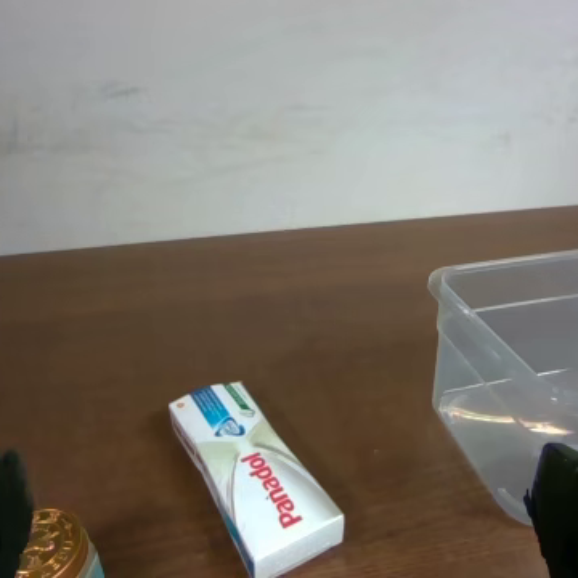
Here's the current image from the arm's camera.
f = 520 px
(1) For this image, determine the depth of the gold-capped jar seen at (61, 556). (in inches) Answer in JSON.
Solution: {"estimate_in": 8.3}
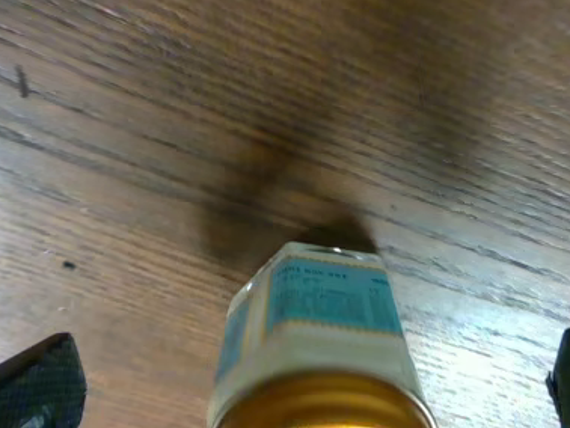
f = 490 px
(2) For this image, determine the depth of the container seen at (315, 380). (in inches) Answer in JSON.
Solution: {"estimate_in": 3.0}
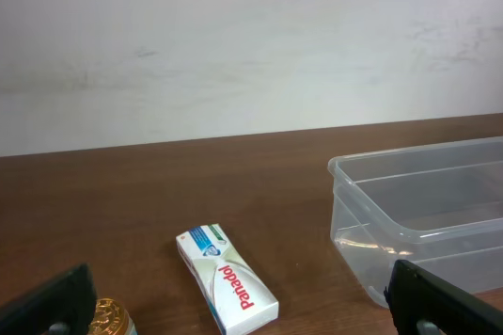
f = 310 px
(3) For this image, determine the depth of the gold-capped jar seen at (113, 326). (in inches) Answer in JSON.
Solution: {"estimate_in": 8.3}
